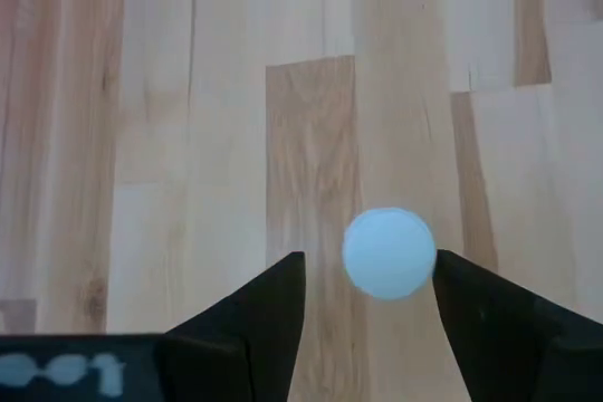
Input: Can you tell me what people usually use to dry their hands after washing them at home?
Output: A towel.
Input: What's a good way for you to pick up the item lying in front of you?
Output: Close the fingers gently around its outer edge, keeping low because it looks thin and flat.
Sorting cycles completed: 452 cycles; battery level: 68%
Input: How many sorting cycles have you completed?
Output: I have completed 452 sorting cycles.
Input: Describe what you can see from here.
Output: A pale, round object that looks like a cap lies on a wooden surface with light and darker planks. Two black gripper fingers reach in from the bottom of the view, one on either side of it.
Input: Work out how the tool tip must move in its own frame to touch the white cap @ 390,252.
Output: right: 5 mm, up: 6 mm, back: 1 mm
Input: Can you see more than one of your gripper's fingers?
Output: Yes, two of them.
